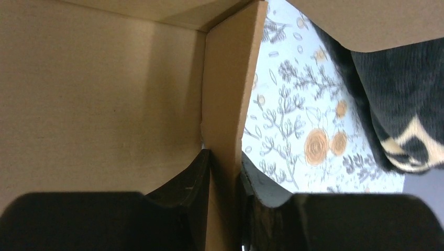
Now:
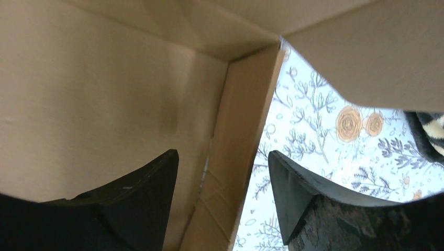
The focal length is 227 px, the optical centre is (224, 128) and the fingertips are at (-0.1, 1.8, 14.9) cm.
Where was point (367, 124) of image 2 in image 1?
[333, 144]
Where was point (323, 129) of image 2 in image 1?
[292, 155]
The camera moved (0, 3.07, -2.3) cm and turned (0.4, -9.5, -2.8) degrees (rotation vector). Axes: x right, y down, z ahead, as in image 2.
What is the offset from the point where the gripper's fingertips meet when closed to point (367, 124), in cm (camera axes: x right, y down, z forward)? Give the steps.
In image 1: (333, 144)
Lens distortion: small
With the camera's turn undone = (333, 144) rotated by (-0.4, 9.5, 2.8) degrees = (383, 154)
Shift in y = 154 - 124 = 30 px
Pixels from centre = 154 - 128 = 26 px
Depth = (focal length · move down - pixels from centre · move ahead) / shift = (227 · 3.07 - 26 · (-2.3)) / 30 = (696.89 - (-59.8)) / 30 = 756.69 / 30 = 25.2 cm
Right of the camera ≈ 16.1 cm
Down from the camera ≈ -0.4 cm
From the fingertips = (right, down, depth) - fingertips = (16.1, -0.4, 25.2) - (-0.1, 1.8, 14.9) = (16.2, -2.2, 10.3) cm
Between the fingers? no
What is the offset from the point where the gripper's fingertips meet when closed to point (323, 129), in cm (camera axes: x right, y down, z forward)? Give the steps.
In image 1: (292, 155)
Lens distortion: small
With the camera's turn undone = (292, 155) rotated by (-0.4, 9.5, 2.8) degrees = (334, 163)
Shift in y = 163 - 129 = 34 px
Pixels from centre = 163 - 128 = 35 px
Depth = (focal length · move down - pixels from centre · move ahead) / shift = (227 · 3.07 - 35 · (-2.3)) / 34 = (696.89 - (-80.5)) / 34 = 777.39 / 34 = 22.9 cm
Right of the camera = (x - centre x) · depth / focal length = (323 - 224) · 22.9 / 227 = 10.0 cm
Down from the camera = (y - centre y) · depth / focal length = (129 - 128) · 22.9 / 227 = 0.1 cm
From the fingertips = (right, down, depth) - fingertips = (10.0, 0.1, 22.9) - (-0.1, 1.8, 14.9) = (10.1, -1.7, 8.0) cm
Between the fingers? no
